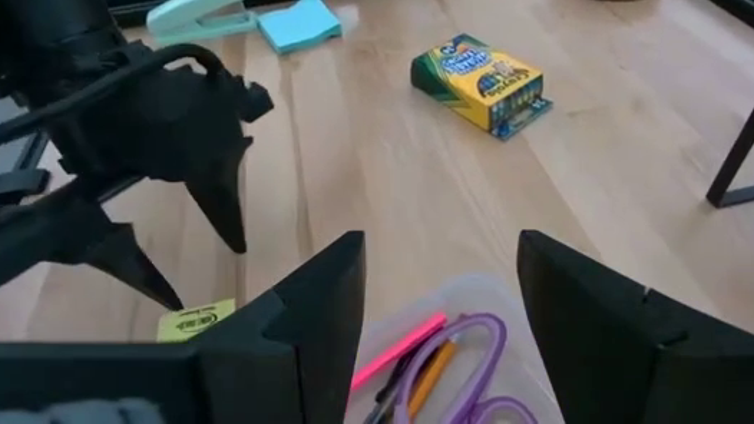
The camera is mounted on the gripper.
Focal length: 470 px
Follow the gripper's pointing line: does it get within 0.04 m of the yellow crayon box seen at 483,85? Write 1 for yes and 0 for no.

0

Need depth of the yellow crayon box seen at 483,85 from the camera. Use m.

0.398 m

